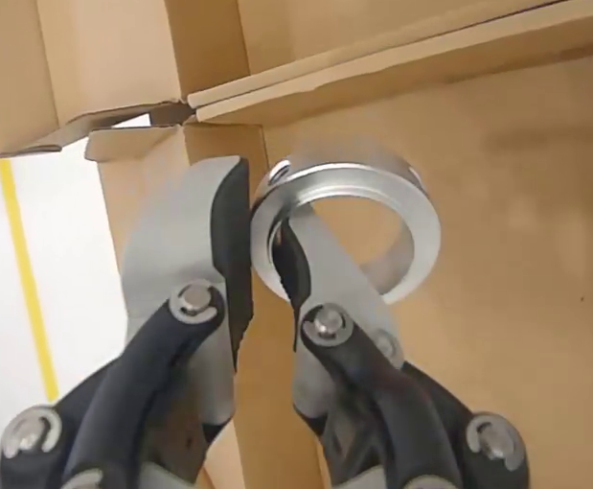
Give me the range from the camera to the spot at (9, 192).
1718 millimetres

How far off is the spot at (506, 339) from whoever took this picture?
267 millimetres

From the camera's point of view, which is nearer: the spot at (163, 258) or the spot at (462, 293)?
the spot at (163, 258)

